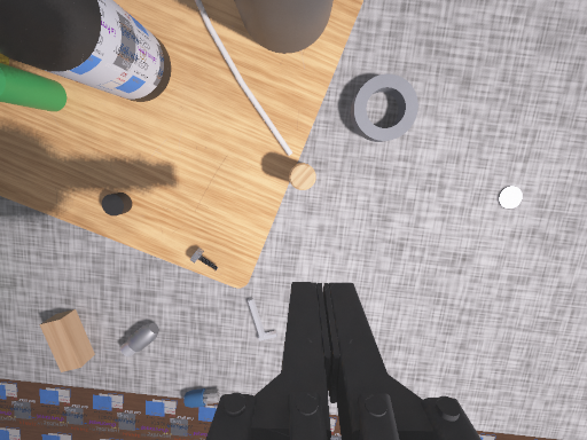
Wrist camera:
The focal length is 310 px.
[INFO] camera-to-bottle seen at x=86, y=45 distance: 6.7 inches
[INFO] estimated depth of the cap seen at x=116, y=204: 10.9 inches
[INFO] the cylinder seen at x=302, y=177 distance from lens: 9.5 inches
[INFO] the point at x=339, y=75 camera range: 10.6 inches
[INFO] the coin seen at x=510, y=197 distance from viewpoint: 11.2 inches
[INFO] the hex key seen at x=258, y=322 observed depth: 12.1 inches
